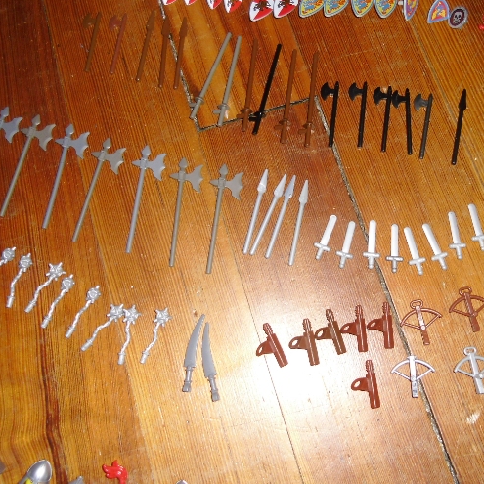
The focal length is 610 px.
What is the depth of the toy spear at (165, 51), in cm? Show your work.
Edge pixels: (167, 16), (162, 86)
True span ≈ 5.0 cm
Span in the image = √((167 - 162)² + (86 - 16)²) = 70 px
Distance from the camera = focal length × true span / span in the image = 610 × 5.0 / 70 = 43.6 cm
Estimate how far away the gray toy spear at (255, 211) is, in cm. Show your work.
Edge pixels: (267, 168), (243, 253)
True span ≈ 5.6 cm
Span in the image = √((267 - 243)² + (253 - 168)²) = 88 px
Distance from the camera = focal length × true span / span in the image = 610 × 5.6 / 88 = 38.8 cm
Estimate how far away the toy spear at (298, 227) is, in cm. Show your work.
Edge pixels: (307, 179), (289, 264)
True span ≈ 5.5 cm
Span in the image = √((307 - 289)² + (264 - 179)²) = 87 px
Distance from the camera = focal length × true span / span in the image = 610 × 5.5 / 87 = 38.6 cm
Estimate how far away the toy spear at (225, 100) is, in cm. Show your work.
Edge pixels: (241, 37), (217, 115)
True span ≈ 5.5 cm
Span in the image = √((241 - 217)² + (115 - 37)²) = 82 px
Distance from the camera = focal length × true span / span in the image = 610 × 5.5 / 82 = 40.9 cm
